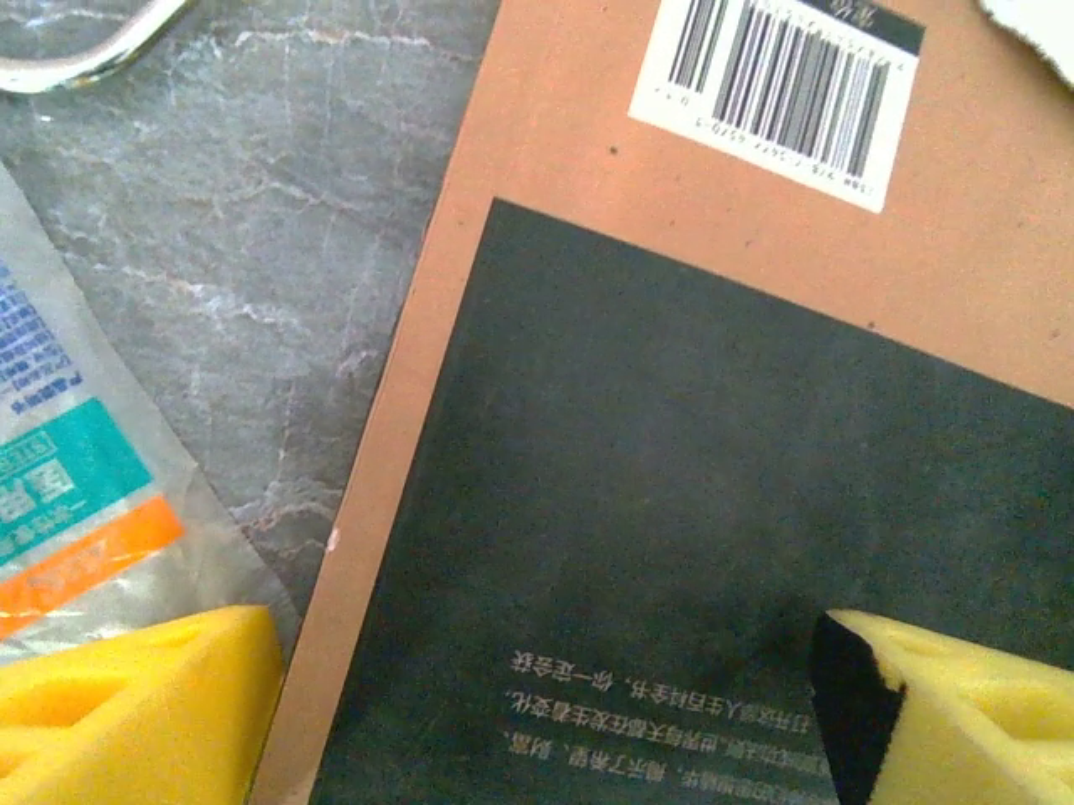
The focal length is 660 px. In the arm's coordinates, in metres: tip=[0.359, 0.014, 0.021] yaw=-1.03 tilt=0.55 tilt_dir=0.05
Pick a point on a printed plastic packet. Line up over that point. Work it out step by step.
Printed plastic packet: pixel (67, 487)
Where the gripper would land: (527, 635)
Offset right in the picture ≈ -0.062 m
Offset up in the picture ≈ 0.025 m
Picture right, in the arm's axes = (cos(yaw), sin(yaw)) = (cos(-1.03), sin(-1.03)) = (0.515, -0.857)
Picture up, in the arm's axes = (-sin(yaw), cos(yaw)) = (0.857, 0.515)
Move = offset right · picture right + offset up · picture up = -0.062 · (0.515, -0.857) + 0.025 · (0.857, 0.515) = (-0.011, 0.066) m
New position = tip + move = (0.359, 0.014) + (-0.011, 0.066) = (0.348, 0.080) m
Distance to move = √((-0.011)² + 0.066²) = 0.067 m
Already lined up (within 0.02 m)? 0.067 ≥ 0.02, so no
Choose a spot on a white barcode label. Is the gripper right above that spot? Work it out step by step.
White barcode label: pixel (776, 88)
Where the gripper would land: (527, 635)
Offset right in the picture ≈ 0.040 m
Offset up in the picture ≈ 0.084 m
Picture right, in the arm's axes = (cos(yaw), sin(yaw)) = (cos(-1.03), sin(-1.03)) = (0.515, -0.857)
Picture up, in the arm's axes = (-sin(yaw), cos(yaw)) = (0.857, 0.515)
Move = offset right · picture right + offset up · picture up = 0.040 · (0.515, -0.857) + 0.084 · (0.857, 0.515) = (0.093, 0.009) m
New position = tip + move = (0.359, 0.014) + (0.093, 0.009) = (0.452, 0.023) m
Distance to move = √(0.093² + 0.009²) = 0.093 m
Lined up (within 0.02 m)? 0.093 ≥ 0.02, so no
